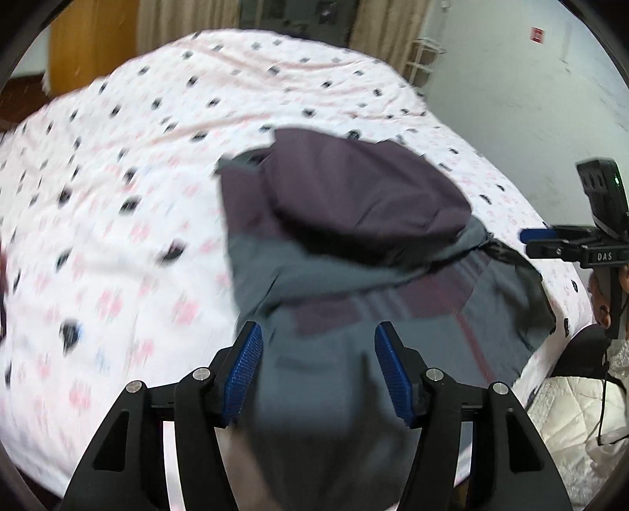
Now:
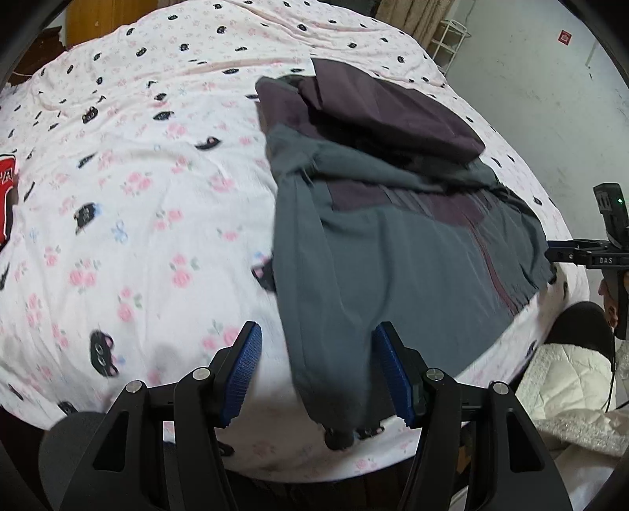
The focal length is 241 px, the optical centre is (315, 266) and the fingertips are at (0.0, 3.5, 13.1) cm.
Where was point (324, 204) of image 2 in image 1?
[287, 335]
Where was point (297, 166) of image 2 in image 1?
[252, 303]
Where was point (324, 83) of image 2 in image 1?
[282, 172]
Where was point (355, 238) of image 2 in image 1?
[320, 372]
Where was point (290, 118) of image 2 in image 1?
[249, 219]
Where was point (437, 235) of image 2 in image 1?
[413, 341]
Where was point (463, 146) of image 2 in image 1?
[444, 228]
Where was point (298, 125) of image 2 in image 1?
[259, 224]
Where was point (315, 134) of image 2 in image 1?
[277, 235]
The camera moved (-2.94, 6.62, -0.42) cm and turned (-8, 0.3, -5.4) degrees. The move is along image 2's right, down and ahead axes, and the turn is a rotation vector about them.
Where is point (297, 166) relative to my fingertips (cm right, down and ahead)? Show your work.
Match in image 1: (252, 303)
Lens distortion: small
Without the rotation = (252, 303) rotated by (8, -0.3, 5.4) degrees = (250, 263)
Disparity in y = 263 − 166 = 97 px
Pixels from centre = 263 − 266 = -3 px
Depth = (focal length × move down − pixels from centre × move ahead) ÷ disparity = (241 × 6.62 − (-3) × (-0.42)) ÷ 97 = (1595.42 − 1.26) ÷ 97 = 1594.16 ÷ 97 = 16.4 cm
Right of the camera ≈ -1.3 cm
Down from the camera ≈ -7.3 cm
Offset = (right, down, depth) − fingertips = (-1.3, -7.3, 16.4) − (0.0, 3.5, 13.1) = (-1.3, -10.8, 3.3) cm
Would closing now pinch that exact spot? no
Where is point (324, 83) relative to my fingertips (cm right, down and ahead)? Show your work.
Match in image 1: (282, 172)
Lens distortion: too large to triangulate
Depth by eye ≈ 19.0 cm
Right of the camera ≈ 0.9 cm
Down from the camera ≈ -18.1 cm
Offset = (right, down, depth) − fingertips = (0.9, -18.1, 19.0) − (0.0, 3.5, 13.1) = (0.9, -21.6, 5.9) cm
Would closing now pinch that exact spot? no
